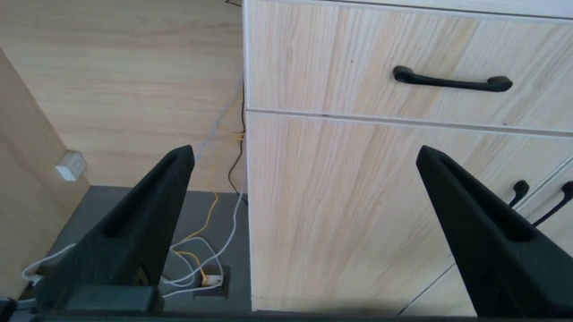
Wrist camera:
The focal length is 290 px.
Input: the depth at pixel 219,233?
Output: Roughly 44.1 inches.
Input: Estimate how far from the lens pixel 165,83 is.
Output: Roughly 34.2 inches.
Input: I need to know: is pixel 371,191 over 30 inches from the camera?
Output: No.
